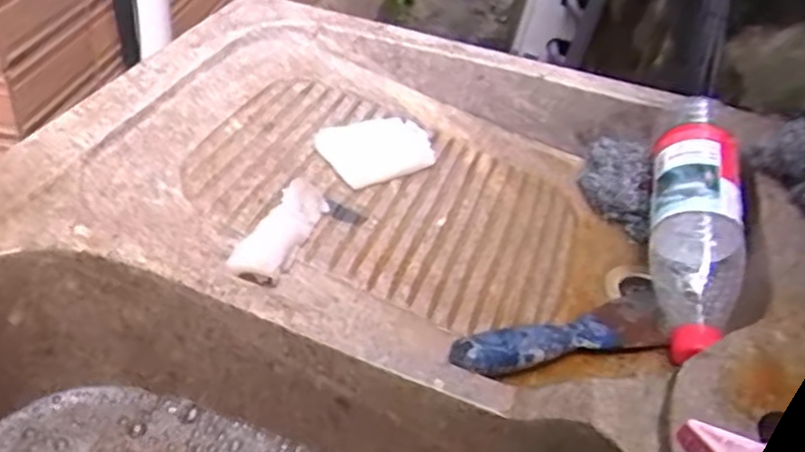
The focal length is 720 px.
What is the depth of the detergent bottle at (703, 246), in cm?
51.1
